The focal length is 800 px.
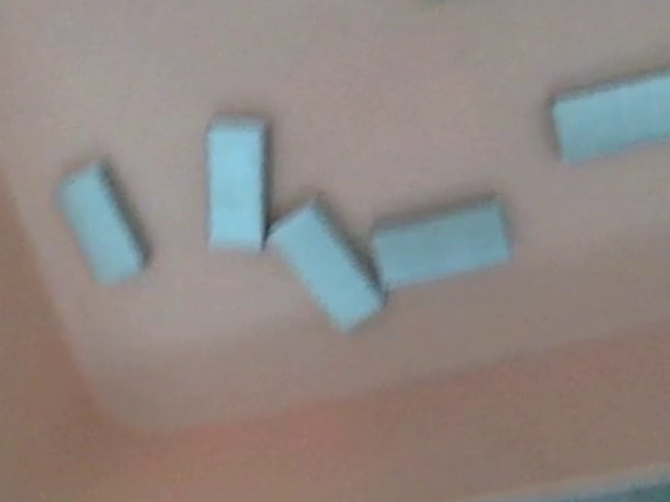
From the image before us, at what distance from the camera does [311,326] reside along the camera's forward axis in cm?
18.0

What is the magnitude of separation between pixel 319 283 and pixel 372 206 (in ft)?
0.066

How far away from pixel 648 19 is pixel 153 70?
0.328 ft

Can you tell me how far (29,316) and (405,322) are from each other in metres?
0.089

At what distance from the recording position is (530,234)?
168 millimetres

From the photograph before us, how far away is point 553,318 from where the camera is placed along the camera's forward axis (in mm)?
172

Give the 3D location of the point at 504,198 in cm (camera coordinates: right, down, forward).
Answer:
(3.5, -1.1, 16.7)

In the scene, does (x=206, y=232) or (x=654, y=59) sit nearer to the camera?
(x=654, y=59)

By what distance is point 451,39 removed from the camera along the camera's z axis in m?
0.159

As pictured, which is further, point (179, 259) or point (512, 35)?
point (179, 259)

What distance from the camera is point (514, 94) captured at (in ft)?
0.525

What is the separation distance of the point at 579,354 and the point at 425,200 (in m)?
0.048

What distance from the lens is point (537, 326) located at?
0.173 m

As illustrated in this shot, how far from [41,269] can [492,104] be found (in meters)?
0.109

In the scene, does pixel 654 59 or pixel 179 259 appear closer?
pixel 654 59

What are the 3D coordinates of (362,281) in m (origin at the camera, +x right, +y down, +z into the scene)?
(0.006, 0.007, 0.171)

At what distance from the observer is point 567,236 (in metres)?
0.167

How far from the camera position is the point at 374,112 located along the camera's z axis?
0.540 ft

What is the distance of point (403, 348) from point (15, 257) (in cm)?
9.3

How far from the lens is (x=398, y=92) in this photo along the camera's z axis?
163 millimetres

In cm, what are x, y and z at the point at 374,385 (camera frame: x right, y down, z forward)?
(0.9, 3.1, 18.2)
